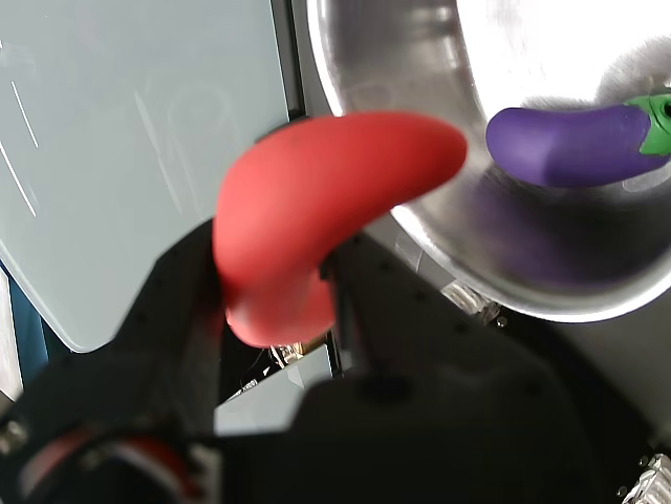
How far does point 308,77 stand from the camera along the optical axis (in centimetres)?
44.8

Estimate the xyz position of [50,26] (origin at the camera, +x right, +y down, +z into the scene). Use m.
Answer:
(-0.242, -0.202, 0.289)

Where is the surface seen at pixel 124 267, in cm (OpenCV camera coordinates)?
(-22.7, 1.4, 47.4)

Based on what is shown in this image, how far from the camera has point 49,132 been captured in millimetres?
345

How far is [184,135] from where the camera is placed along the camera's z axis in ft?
1.415

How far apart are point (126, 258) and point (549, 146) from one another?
0.435 m

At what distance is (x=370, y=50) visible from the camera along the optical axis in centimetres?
23.4

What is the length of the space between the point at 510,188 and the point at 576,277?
0.088 m

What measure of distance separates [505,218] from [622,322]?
4.85 inches

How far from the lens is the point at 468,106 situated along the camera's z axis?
0.255 meters

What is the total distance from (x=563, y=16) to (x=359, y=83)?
126 mm

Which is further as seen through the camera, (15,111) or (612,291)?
(15,111)

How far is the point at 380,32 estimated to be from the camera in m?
0.228

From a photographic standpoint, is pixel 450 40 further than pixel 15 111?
No

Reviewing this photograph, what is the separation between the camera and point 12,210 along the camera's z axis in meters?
0.360

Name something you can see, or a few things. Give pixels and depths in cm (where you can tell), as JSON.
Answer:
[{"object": "pan", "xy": [419, 225], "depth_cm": 24.1}, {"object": "chilli", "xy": [326, 210]}]

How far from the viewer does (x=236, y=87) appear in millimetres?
434

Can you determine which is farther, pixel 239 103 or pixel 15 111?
pixel 239 103
